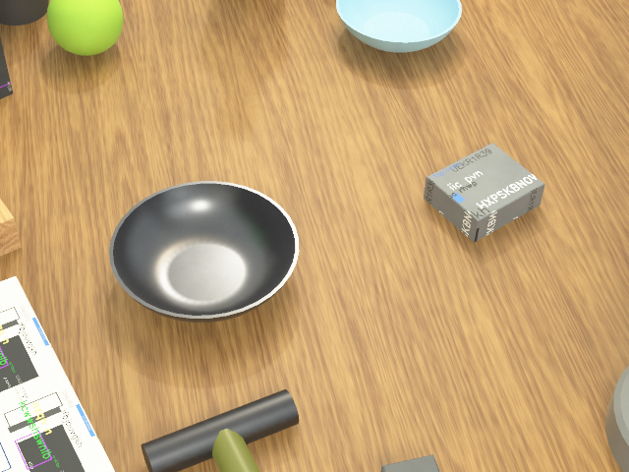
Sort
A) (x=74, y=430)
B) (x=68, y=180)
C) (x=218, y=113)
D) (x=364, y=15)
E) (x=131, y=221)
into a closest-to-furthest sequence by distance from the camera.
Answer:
(x=74, y=430) → (x=131, y=221) → (x=68, y=180) → (x=218, y=113) → (x=364, y=15)

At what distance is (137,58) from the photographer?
1.091 meters

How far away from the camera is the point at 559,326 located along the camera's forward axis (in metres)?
0.860

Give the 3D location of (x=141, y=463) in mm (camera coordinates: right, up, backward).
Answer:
(-123, -161, -765)

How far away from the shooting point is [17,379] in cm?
56.7

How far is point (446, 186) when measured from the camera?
0.931 metres

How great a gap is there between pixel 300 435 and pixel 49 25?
51.2 centimetres

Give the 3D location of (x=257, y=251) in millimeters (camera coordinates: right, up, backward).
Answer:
(-48, -13, -901)

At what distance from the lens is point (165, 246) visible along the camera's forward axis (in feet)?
2.963

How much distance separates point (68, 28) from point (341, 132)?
285 mm

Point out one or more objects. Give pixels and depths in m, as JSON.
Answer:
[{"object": "box", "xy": [484, 192], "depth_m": 0.926}]

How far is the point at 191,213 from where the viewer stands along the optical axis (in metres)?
0.918

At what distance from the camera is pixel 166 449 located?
2.436 ft

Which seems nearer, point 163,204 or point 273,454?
point 273,454

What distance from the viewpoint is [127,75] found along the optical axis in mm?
1072

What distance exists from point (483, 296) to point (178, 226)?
26.1 cm

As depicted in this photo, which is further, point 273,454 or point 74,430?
point 273,454

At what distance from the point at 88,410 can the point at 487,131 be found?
462 mm
